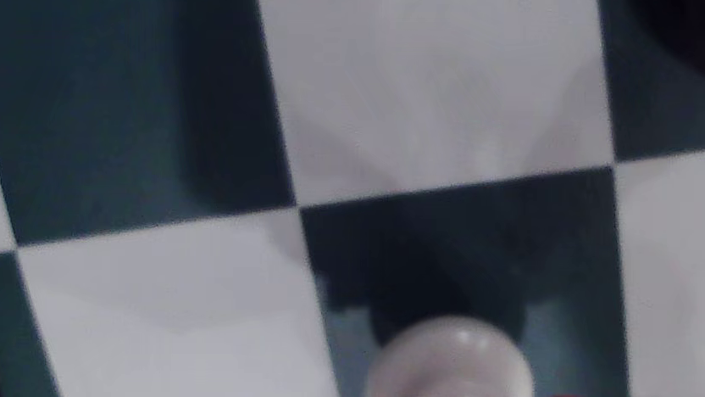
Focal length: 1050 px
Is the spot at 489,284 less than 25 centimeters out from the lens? yes
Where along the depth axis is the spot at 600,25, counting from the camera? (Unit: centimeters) 10.9 centimeters
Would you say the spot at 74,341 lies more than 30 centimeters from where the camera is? no
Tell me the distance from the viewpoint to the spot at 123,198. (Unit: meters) 0.120 meters
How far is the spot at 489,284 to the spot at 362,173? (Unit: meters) 0.020 meters
